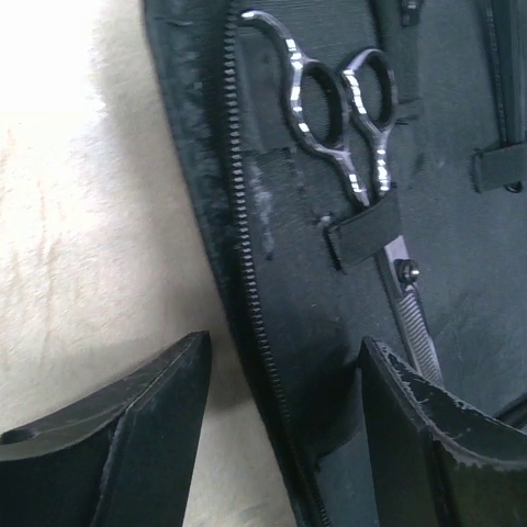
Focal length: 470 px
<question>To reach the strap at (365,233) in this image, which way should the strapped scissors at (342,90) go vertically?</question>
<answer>down</answer>
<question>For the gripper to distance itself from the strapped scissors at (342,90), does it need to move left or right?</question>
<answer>left</answer>
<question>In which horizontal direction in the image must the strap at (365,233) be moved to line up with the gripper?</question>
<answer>left</answer>
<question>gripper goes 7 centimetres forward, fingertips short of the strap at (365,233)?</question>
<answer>No</answer>
